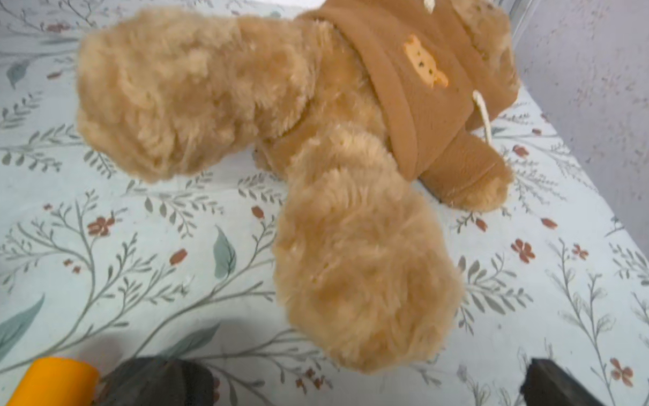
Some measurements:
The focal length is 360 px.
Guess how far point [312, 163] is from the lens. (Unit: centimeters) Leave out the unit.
15.9
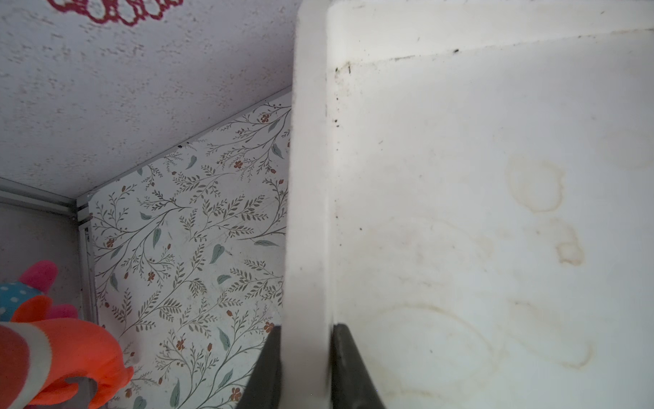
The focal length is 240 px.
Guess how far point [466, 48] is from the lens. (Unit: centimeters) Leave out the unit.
12.1
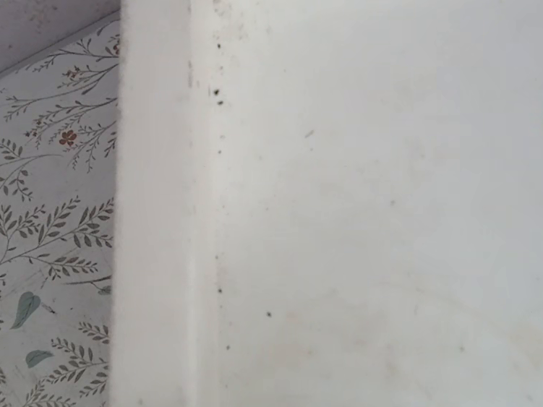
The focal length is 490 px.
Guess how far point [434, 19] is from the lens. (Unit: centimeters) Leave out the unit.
13.8
